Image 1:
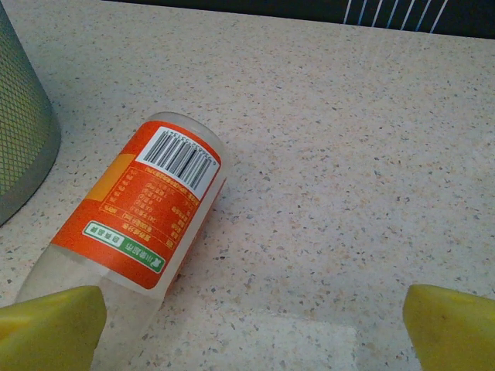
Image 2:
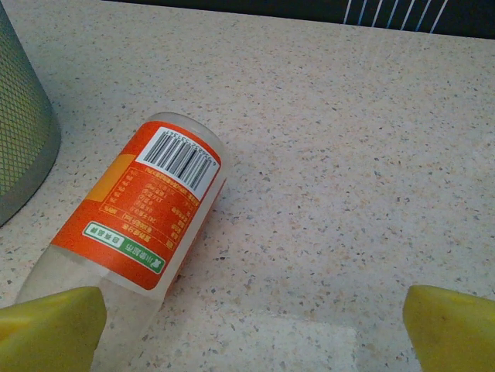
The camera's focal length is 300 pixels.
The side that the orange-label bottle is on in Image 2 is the left.
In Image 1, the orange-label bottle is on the left.
